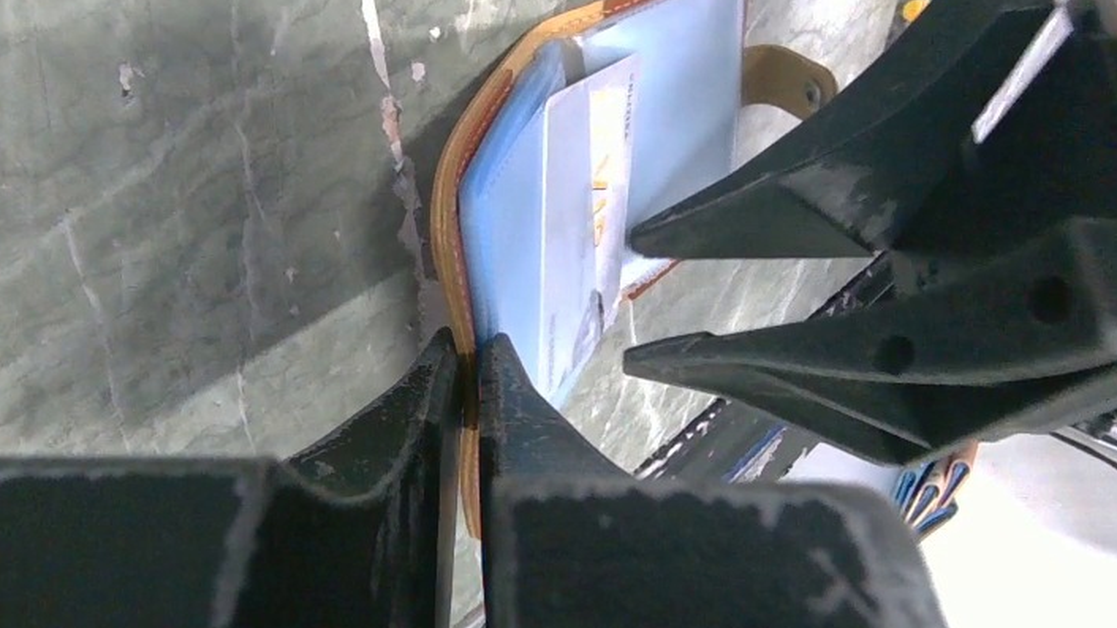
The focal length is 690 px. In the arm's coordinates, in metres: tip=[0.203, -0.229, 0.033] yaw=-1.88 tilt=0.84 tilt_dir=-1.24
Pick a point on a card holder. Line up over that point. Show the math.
Card holder: pixel (670, 22)
Where the gripper would land: (397, 295)
Offset right in the image ≈ 0.093 m
Offset up in the image ≈ 0.060 m
Image right, in the arm's axes = (cos(yaw), sin(yaw)) = (cos(-1.88), sin(-1.88)) = (-0.304, -0.953)
Image up, in the arm's axes = (-sin(yaw), cos(yaw)) = (0.953, -0.304)
Move = offset right × image right + offset up × image up = 0.093 × (-0.304, -0.953) + 0.060 × (0.953, -0.304) = (0.029, -0.107) m
Goal = tip + move = (0.203, -0.229) + (0.029, -0.107) = (0.232, -0.336) m
Length of the move = √(0.029² + (-0.107)²) = 0.111 m
Already lined up (within 0.02 m)? 0.111 ≥ 0.02, so no
